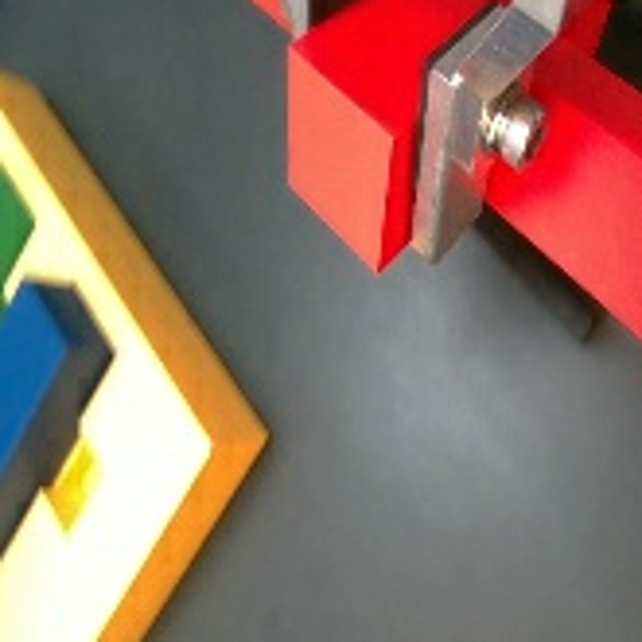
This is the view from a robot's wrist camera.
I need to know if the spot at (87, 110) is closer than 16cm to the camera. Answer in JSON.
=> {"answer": false}
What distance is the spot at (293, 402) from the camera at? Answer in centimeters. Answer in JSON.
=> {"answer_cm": 30.8}
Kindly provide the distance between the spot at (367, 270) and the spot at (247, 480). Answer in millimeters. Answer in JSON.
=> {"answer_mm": 102}
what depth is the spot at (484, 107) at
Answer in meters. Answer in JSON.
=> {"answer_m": 0.114}
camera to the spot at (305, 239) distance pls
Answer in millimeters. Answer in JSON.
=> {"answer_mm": 309}
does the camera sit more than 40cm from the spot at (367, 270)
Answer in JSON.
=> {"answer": false}
